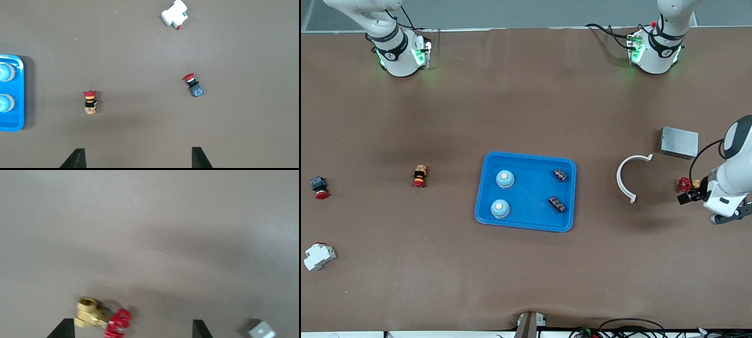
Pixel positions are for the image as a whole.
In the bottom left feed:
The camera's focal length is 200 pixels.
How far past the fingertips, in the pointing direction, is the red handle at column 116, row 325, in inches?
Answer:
Around 3.1 in to go.
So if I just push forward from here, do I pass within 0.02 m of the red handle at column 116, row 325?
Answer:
no
